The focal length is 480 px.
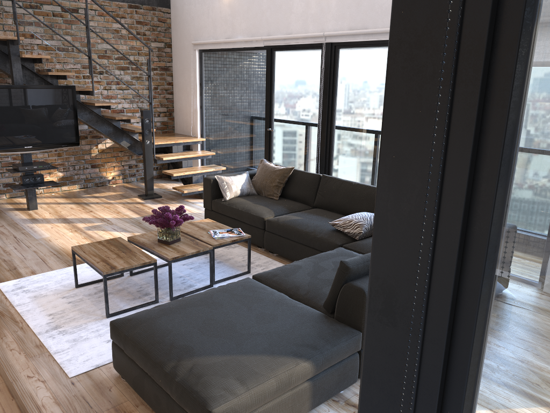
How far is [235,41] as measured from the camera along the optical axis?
20.8 ft

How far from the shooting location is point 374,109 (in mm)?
5033

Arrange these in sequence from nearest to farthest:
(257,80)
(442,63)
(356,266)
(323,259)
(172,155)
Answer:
(442,63) < (356,266) < (323,259) < (257,80) < (172,155)

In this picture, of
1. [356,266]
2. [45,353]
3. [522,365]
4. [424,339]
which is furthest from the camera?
[45,353]

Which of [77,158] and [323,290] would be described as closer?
[323,290]

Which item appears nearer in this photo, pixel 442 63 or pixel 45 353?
pixel 442 63

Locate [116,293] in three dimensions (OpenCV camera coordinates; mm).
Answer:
(-1239, 626, 3732)

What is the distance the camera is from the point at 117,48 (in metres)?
6.06

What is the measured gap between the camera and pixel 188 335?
244 centimetres

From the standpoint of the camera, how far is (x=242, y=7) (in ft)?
20.3

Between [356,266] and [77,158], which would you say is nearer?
[356,266]

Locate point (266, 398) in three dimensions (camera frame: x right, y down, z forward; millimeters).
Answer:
(-40, 834, 2151)

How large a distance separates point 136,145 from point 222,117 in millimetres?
1339

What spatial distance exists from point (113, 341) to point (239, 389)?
0.96m

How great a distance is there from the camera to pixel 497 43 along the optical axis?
1.81 ft

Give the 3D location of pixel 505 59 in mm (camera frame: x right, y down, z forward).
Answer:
(266, -177, 550)

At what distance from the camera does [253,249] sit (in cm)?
479

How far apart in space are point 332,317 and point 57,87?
4.63 m

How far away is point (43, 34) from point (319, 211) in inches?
148

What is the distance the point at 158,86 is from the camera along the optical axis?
24.9 feet

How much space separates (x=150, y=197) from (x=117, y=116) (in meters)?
1.16

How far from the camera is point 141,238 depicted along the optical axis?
3952mm

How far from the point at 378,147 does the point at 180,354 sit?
11.4 ft
